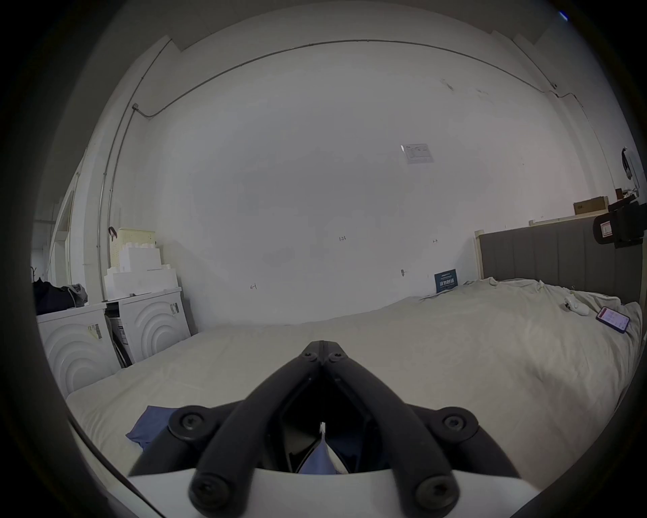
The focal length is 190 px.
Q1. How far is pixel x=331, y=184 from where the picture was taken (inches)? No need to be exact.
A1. about 46 in

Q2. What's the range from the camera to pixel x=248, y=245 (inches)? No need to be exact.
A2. about 48 in

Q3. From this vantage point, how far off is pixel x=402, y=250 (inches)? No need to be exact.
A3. about 45 in

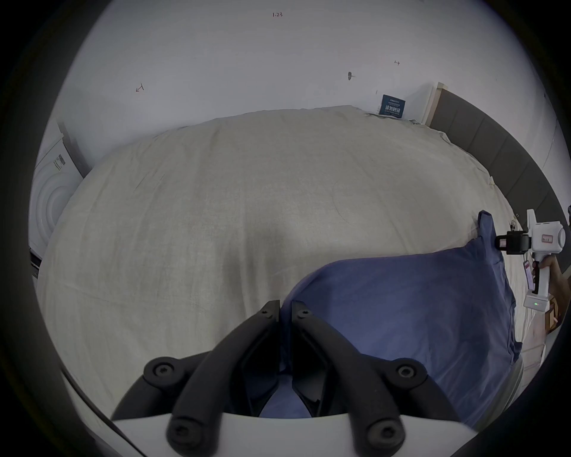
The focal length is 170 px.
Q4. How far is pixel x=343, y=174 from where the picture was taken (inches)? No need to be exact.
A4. about 12 in

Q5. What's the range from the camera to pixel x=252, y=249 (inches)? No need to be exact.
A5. about 8 in

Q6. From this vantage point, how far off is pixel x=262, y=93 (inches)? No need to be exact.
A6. about 23 in

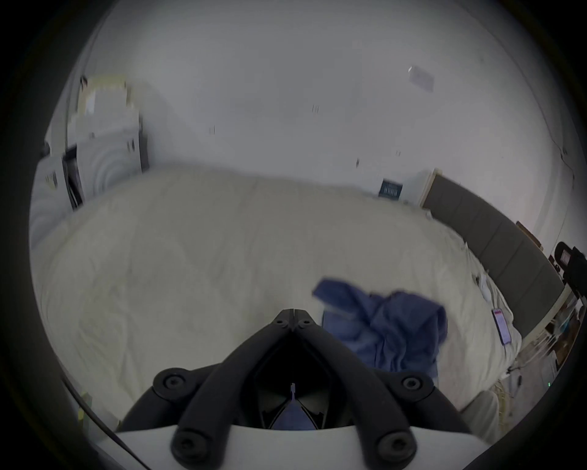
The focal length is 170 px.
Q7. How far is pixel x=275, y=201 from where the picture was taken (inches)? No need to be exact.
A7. about 26 in

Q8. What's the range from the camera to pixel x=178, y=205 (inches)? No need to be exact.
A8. about 21 in

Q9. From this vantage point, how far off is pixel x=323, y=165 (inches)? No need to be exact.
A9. about 41 in

